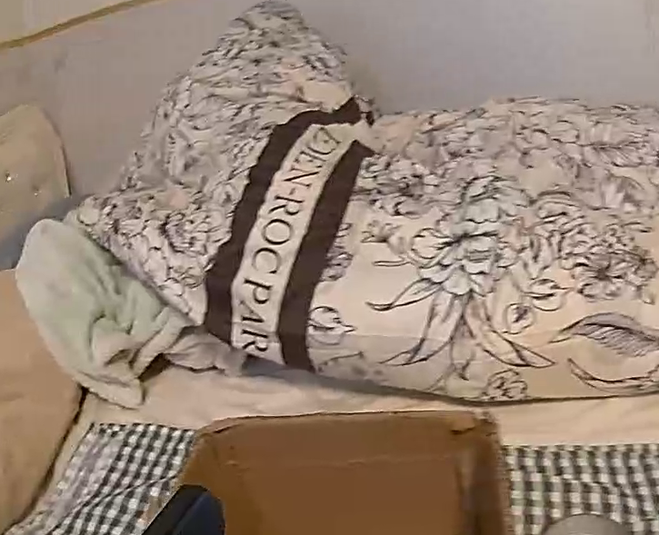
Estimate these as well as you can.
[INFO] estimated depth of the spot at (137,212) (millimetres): 722
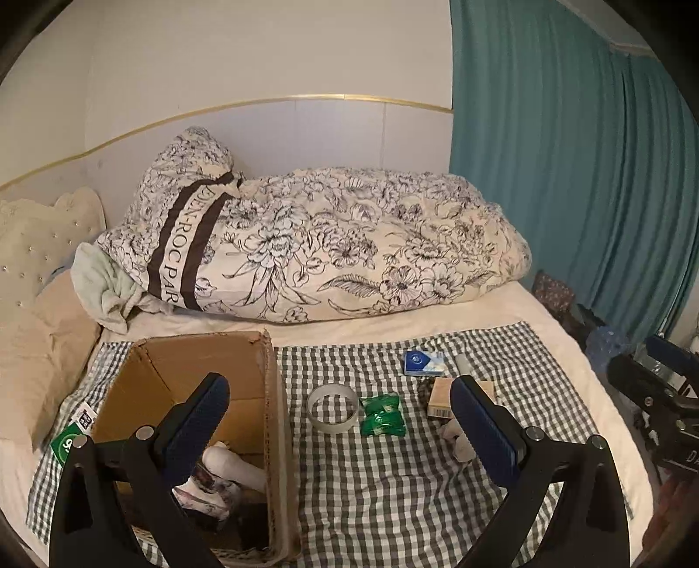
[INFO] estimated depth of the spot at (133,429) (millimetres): 262
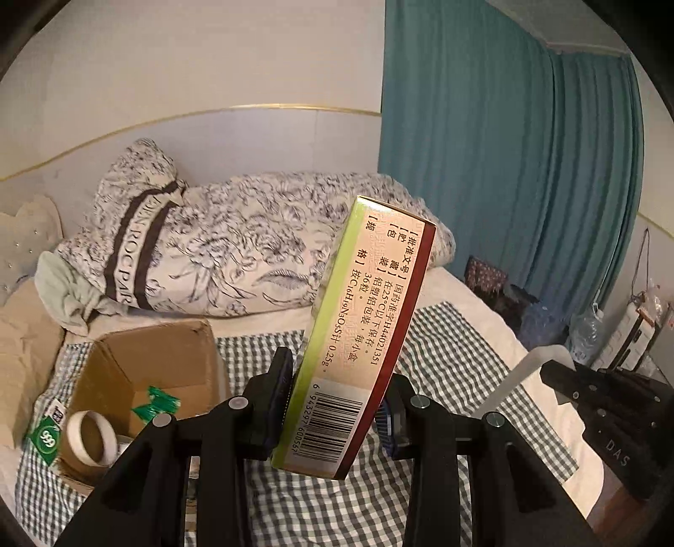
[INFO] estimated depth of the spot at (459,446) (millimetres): 62
